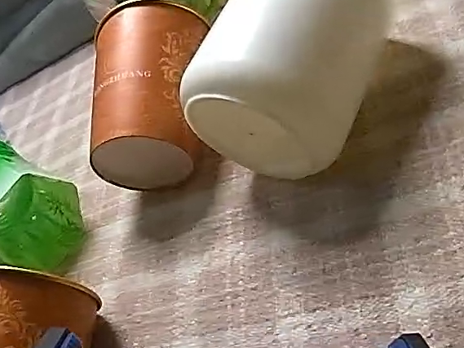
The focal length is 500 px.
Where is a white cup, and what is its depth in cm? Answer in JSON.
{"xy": [278, 77], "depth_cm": 17.2}
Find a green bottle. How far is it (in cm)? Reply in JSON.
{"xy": [20, 213], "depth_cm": 25.1}
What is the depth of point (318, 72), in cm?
17.8
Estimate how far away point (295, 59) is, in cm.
17.5
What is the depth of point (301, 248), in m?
0.20
